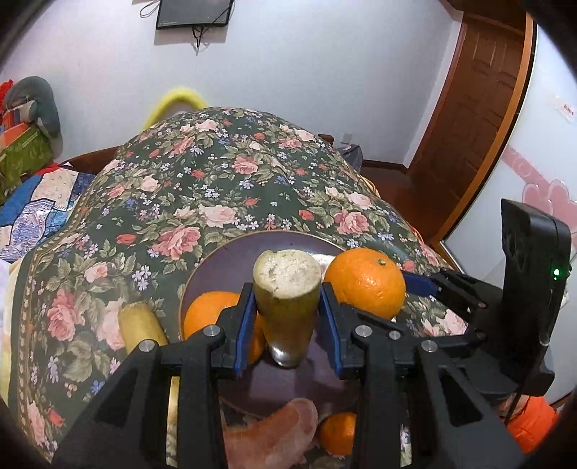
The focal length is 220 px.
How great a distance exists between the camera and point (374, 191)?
58.8 cm

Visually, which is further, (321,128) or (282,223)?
(321,128)

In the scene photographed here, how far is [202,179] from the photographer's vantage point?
0.36 metres

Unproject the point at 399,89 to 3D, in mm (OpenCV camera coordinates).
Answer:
(936, -1208, 1406)

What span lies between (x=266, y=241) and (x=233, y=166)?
213 millimetres

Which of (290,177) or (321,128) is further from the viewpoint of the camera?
(321,128)

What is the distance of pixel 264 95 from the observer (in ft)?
3.96

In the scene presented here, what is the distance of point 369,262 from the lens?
152mm

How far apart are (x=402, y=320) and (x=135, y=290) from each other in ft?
0.93

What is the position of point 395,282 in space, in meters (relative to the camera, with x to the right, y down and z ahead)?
(0.077, 0.035, 0.143)

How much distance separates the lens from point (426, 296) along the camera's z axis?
161mm

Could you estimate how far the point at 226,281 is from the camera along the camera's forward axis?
0.673ft

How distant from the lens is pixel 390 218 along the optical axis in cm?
37.1

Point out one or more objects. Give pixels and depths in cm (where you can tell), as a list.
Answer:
- floral dark green bedcover [252,180]: 36.3 cm
- dark purple round plate [216,260]: 21.3 cm
- smaller orange [337,433]

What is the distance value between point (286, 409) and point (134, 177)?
17.21 inches

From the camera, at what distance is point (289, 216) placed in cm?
30.1

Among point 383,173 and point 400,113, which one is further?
point 383,173

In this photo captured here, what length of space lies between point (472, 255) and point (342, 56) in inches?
59.61
